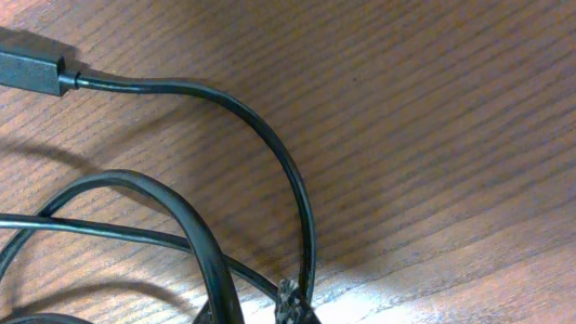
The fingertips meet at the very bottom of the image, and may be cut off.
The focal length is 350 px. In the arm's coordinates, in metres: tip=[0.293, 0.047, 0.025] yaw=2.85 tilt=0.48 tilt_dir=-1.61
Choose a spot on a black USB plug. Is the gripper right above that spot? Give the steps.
Black USB plug: pixel (12, 66)
Where the gripper would land: (257, 292)
Offset right in the picture: about -0.088 m
Offset up in the picture: about 0.081 m
Picture right, in the arm's axes = (cos(yaw), sin(yaw)) = (cos(2.85), sin(2.85)) = (-0.958, 0.287)
Picture up, in the arm's axes = (-sin(yaw), cos(yaw)) = (-0.287, -0.958)
Move = offset right * picture right + offset up * picture up = -0.088 * (-0.958, 0.287) + 0.081 * (-0.287, -0.958) = (0.061, -0.103) m
Goal = tip + move = (0.293, 0.047) + (0.061, -0.103) = (0.354, -0.056) m
Length of the move = sqrt(0.061^2 + (-0.103)^2) = 0.120 m
Lined up (within 0.02 m)? 0.120 >= 0.02, so no
